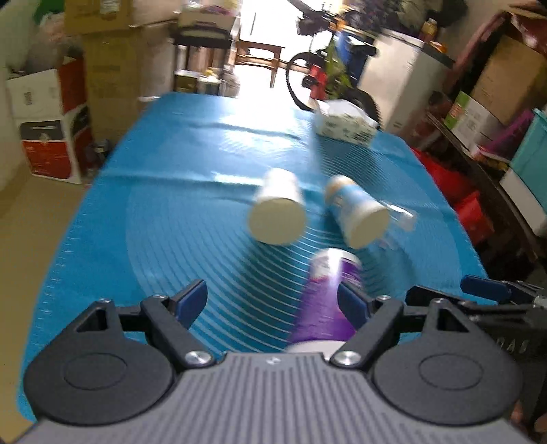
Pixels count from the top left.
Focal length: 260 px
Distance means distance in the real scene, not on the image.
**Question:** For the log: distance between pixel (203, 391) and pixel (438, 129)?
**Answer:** 1402 mm

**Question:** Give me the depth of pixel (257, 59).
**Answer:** 1796 mm

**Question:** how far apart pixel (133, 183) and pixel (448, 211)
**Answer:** 590 mm

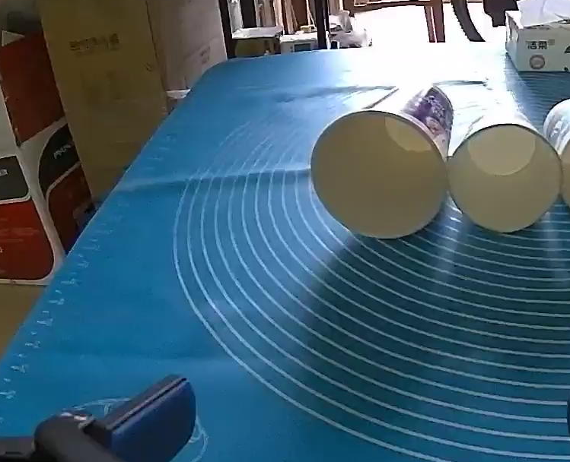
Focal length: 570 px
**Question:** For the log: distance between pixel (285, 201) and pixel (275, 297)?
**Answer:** 102 mm

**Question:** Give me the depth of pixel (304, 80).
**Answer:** 615 mm

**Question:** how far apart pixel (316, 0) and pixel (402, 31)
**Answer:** 1351 mm

